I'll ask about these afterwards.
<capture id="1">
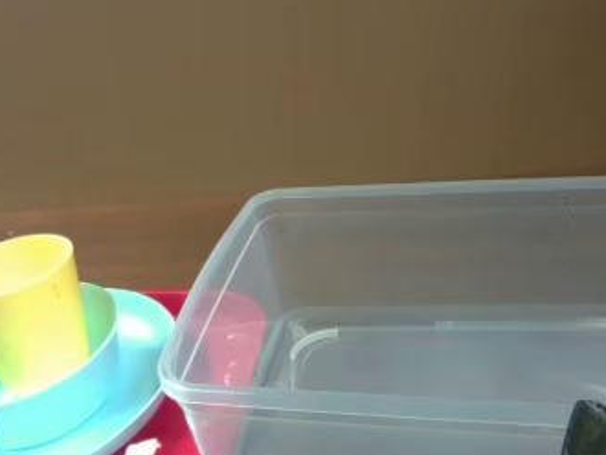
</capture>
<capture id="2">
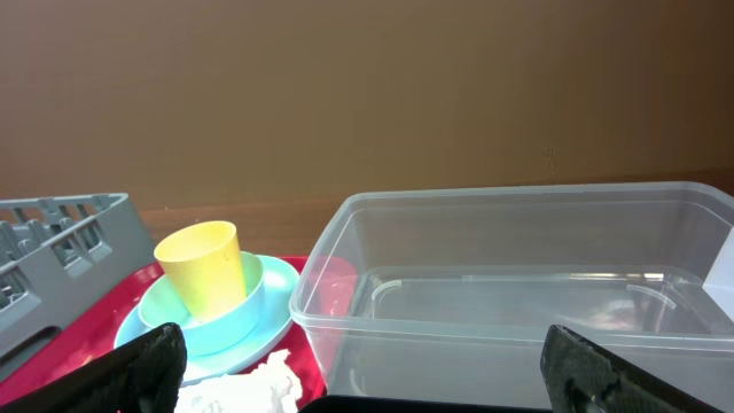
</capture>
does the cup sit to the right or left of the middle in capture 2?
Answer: left
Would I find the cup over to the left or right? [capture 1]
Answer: left
